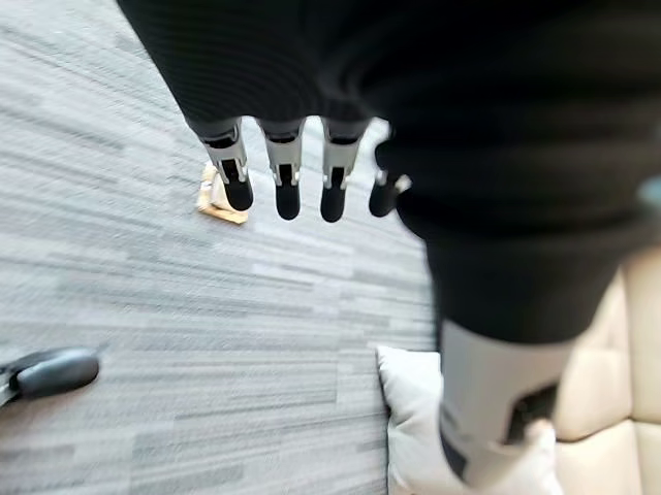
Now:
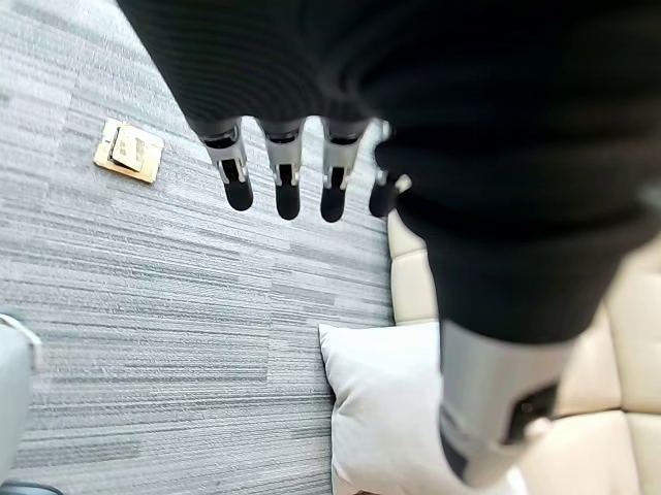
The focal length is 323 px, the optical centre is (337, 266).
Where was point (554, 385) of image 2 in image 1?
on the gripper
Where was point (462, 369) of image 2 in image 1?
on the gripper
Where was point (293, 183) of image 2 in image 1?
on the gripper
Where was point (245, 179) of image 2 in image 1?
on the gripper
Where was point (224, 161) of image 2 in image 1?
on the gripper
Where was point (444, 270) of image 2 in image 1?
on the gripper
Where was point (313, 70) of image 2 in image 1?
on the gripper
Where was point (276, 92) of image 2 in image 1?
on the gripper
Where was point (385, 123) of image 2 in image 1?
on the gripper
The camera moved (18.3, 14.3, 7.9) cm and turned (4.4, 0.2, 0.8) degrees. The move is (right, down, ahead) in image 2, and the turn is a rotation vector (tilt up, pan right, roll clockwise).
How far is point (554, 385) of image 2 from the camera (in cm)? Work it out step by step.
In image 1: it moves with the camera, so can't triangulate
Depth by eye ≈ 6.2 cm
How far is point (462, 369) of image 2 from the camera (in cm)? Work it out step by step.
In image 1: it moves with the camera, so can't triangulate
Depth by eye ≈ 6.6 cm
